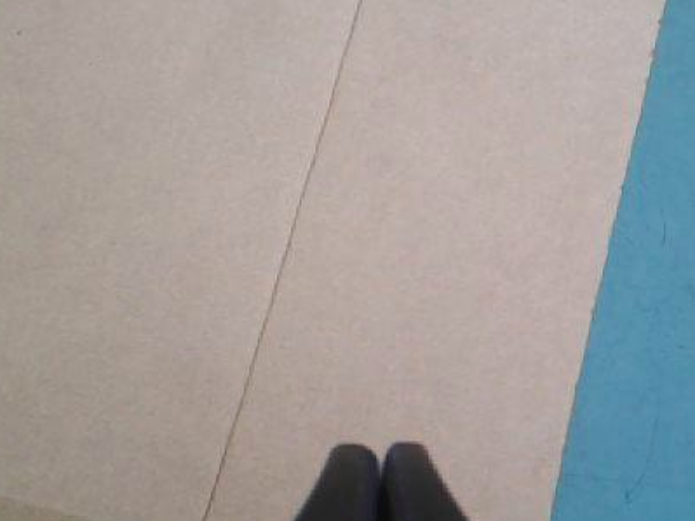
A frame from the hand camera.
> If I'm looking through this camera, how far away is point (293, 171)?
27.6 centimeters.
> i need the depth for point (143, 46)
28.1 centimeters.
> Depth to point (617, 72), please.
28.9 centimeters.
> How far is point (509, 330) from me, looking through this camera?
27.0 centimeters.
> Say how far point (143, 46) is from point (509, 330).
14.8 centimeters.
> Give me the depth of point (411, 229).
27.5 centimeters.
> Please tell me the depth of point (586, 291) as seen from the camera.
27.4 centimeters.
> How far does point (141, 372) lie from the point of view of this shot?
26.0 centimeters.
